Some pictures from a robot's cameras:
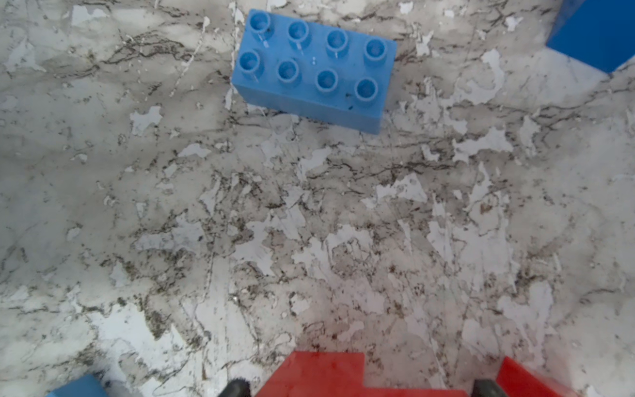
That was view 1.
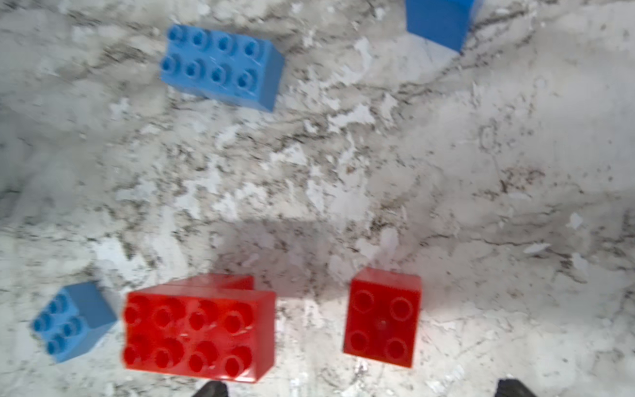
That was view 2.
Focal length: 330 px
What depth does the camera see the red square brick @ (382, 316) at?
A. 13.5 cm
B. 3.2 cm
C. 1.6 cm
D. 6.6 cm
A
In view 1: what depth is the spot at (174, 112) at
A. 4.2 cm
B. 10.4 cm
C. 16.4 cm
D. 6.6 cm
C
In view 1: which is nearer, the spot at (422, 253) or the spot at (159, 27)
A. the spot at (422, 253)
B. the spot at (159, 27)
A
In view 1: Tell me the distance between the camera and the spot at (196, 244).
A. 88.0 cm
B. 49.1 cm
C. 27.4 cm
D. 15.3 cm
D
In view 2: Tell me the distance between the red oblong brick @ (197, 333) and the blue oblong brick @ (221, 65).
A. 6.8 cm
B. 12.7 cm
B
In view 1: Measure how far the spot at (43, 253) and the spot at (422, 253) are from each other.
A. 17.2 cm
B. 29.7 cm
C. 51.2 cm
A
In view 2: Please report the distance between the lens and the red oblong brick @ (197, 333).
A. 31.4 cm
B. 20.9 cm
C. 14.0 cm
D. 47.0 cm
C
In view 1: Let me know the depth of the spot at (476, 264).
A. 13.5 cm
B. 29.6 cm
A
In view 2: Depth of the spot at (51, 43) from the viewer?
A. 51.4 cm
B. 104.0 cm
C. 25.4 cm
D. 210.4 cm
C
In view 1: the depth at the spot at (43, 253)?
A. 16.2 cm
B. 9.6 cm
A
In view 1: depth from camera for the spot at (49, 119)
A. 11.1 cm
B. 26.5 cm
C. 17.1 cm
C
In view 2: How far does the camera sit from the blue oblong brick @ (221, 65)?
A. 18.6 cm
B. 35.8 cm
A
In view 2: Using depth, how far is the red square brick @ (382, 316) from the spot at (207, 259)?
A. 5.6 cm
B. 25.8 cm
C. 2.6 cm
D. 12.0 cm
D
